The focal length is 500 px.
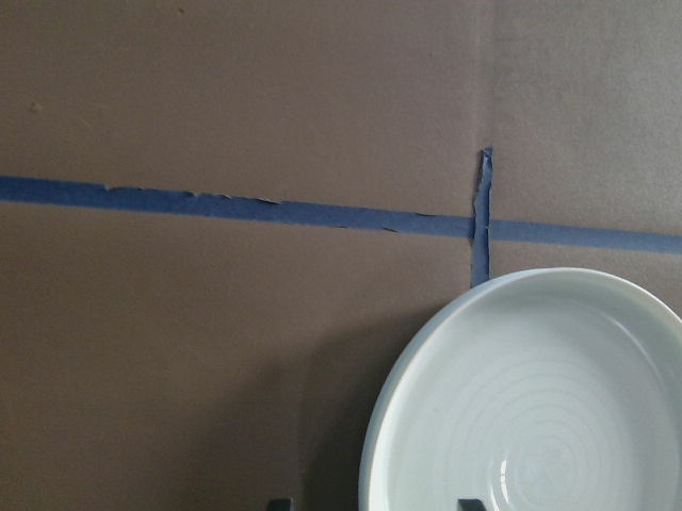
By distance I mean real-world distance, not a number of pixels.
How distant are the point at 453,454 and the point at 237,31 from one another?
0.713 ft

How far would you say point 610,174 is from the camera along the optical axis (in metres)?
0.273

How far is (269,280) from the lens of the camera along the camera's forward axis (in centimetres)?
22.6

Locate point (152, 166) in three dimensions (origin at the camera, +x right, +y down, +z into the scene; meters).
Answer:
(-0.082, -0.043, 0.220)

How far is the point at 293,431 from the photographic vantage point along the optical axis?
0.731 feet

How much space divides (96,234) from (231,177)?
62mm

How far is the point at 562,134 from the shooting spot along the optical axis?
0.268m

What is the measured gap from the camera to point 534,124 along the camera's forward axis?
26.5 cm

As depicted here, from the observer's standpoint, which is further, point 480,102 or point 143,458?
point 480,102

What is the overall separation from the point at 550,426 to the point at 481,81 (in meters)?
0.175

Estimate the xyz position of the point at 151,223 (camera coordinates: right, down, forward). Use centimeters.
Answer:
(-8.2, -1.8, 21.7)

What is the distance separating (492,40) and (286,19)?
0.359 ft

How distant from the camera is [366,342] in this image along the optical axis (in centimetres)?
23.3

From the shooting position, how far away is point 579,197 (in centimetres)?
26.7

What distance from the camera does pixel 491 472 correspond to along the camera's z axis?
0.227m

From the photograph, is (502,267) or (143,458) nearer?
(143,458)

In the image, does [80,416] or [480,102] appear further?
[480,102]

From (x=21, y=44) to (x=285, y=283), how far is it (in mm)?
152

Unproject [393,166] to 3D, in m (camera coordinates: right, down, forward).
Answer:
(0.026, -0.048, 0.245)

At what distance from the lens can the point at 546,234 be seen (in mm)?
259

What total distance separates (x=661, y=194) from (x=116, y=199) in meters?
0.282
